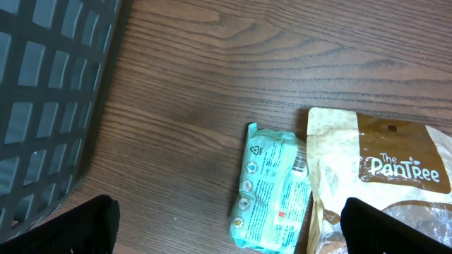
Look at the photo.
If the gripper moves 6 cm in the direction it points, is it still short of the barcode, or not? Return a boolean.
true

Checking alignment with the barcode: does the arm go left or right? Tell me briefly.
The barcode? right.

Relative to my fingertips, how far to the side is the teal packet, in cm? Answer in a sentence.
I'd say 4.4 cm to the right.

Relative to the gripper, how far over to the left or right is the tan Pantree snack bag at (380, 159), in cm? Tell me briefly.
Estimate: 13.1 cm to the right.

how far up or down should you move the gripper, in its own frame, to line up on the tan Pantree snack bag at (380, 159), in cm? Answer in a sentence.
The gripper should go 3.7 cm down.

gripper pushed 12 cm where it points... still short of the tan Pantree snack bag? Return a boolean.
false

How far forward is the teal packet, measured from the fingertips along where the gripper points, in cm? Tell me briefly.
9.8 cm forward.

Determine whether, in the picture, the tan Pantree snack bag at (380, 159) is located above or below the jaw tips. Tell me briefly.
In the picture, the tan Pantree snack bag at (380, 159) is above the jaw tips.

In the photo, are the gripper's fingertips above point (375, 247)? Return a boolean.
True.

